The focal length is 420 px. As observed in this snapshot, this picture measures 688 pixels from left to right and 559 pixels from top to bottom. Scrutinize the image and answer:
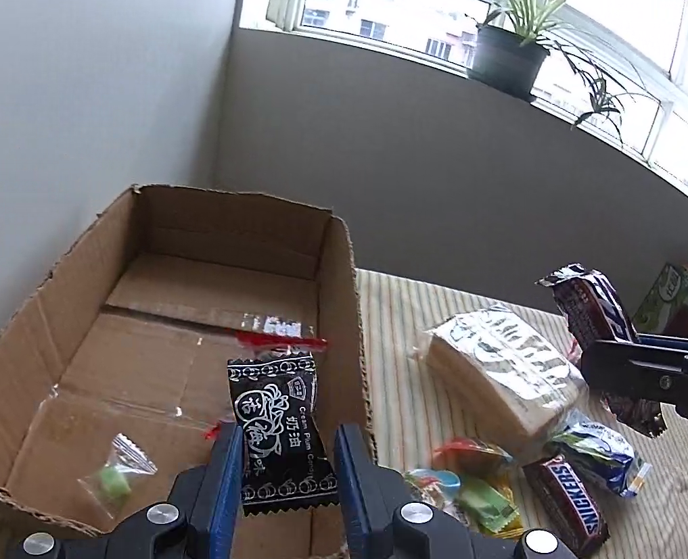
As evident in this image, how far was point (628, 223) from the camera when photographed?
801 millimetres

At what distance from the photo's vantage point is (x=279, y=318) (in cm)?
29.0

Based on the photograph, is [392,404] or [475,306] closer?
[392,404]

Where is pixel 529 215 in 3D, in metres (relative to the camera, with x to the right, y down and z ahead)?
(0.384, -0.138, 0.798)

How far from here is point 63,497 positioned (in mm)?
139

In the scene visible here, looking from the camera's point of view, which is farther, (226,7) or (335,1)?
(335,1)

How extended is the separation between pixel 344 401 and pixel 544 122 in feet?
2.400

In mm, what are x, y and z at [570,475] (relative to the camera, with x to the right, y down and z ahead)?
(149, 117, 215)

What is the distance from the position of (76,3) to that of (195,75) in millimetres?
315

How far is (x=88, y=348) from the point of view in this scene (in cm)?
21.9

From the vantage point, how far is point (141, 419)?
7.56 inches

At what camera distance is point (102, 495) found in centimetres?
14.1

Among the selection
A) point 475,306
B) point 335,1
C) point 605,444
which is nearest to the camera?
point 605,444

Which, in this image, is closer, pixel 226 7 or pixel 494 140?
pixel 226 7

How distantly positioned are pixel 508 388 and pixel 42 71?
1.142 feet

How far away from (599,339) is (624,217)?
0.872 metres

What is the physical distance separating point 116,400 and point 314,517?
12.4 cm

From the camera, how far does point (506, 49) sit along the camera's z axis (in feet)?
2.069

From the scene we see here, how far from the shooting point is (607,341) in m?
0.132

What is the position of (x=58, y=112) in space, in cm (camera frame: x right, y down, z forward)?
(-17.8, -11.6, 20.8)

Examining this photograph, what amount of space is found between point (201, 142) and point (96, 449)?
1.740 feet

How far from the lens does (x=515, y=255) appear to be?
0.846 metres

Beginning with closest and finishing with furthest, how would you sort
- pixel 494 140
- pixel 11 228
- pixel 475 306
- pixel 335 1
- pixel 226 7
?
1. pixel 11 228
2. pixel 475 306
3. pixel 226 7
4. pixel 494 140
5. pixel 335 1
